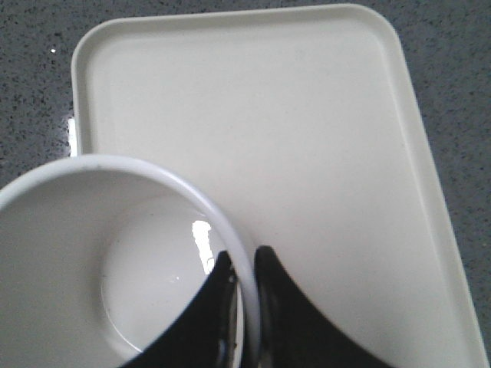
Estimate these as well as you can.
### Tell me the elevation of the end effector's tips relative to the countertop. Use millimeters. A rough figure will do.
112 mm.

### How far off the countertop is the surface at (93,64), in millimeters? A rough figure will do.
0 mm.

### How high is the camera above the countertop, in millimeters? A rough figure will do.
233 mm.

